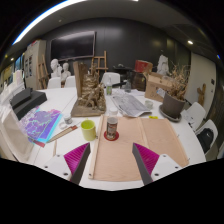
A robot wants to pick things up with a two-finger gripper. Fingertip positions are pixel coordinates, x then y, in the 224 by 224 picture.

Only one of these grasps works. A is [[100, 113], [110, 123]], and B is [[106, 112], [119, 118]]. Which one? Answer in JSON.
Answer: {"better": "B", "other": "misses"}

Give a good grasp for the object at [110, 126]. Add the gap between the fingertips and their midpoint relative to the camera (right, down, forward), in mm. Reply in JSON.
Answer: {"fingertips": [[106, 115], [119, 116]], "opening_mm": 59, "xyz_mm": [2, 20, 398]}

